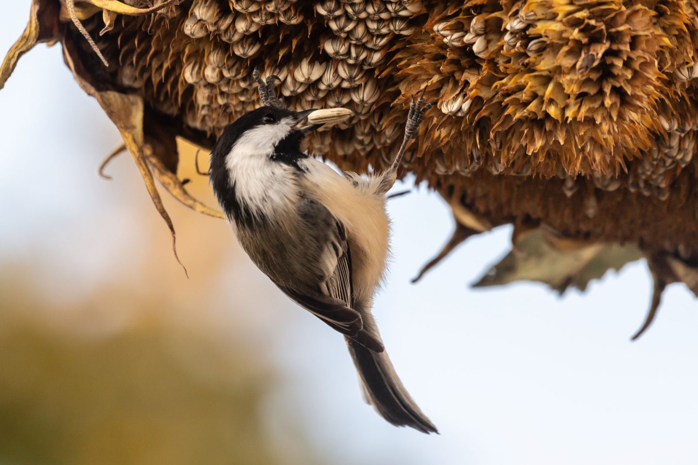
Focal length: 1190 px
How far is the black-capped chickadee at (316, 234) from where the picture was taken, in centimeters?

Roughly 37.9cm.

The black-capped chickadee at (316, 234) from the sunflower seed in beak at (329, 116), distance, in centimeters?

Estimated: 3.9cm.

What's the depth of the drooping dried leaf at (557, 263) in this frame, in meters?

Approximately 0.479m.

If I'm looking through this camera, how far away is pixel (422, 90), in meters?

Its depth is about 0.355m.

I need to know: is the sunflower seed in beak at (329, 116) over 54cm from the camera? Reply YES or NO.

NO

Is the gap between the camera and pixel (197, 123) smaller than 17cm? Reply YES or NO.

NO

